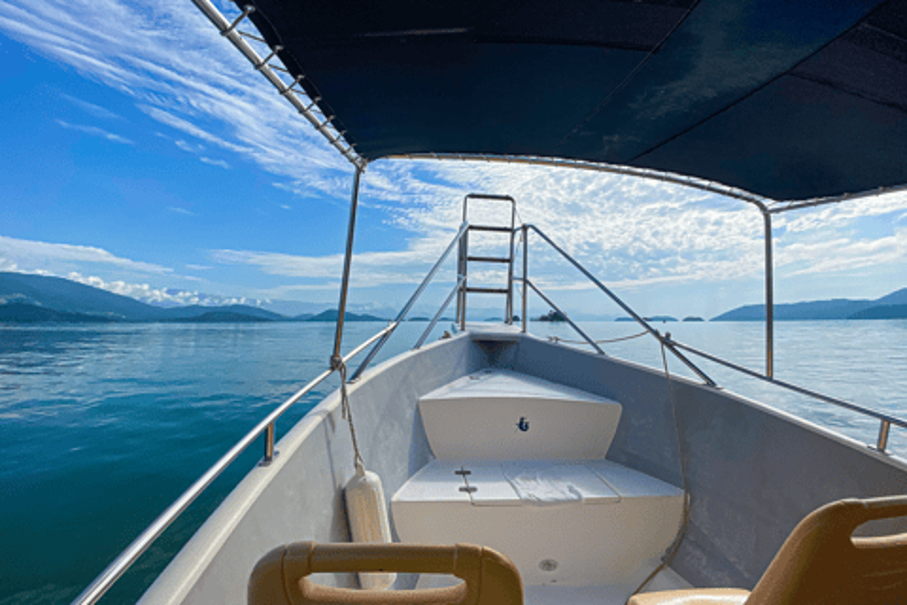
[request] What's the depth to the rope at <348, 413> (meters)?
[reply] Maybe 1.67 meters.
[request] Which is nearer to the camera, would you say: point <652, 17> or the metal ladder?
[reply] Pretty sure it's point <652, 17>.
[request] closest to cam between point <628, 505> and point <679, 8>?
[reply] Point <679, 8> is in front.
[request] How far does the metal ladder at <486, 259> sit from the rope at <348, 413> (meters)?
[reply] It comes to 2.82 meters.
